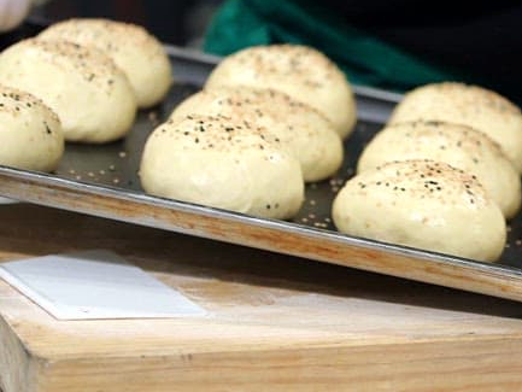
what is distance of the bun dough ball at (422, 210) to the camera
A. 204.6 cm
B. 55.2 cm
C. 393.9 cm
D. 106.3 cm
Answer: D. 106.3 cm
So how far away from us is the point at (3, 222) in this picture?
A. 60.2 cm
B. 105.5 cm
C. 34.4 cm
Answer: B. 105.5 cm
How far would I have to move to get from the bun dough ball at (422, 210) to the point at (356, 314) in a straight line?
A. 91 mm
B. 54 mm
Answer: A. 91 mm
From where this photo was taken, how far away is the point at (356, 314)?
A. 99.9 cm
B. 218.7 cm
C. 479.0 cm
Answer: A. 99.9 cm
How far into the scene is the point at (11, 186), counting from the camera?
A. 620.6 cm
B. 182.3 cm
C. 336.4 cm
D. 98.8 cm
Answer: D. 98.8 cm
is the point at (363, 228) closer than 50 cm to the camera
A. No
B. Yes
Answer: A. No
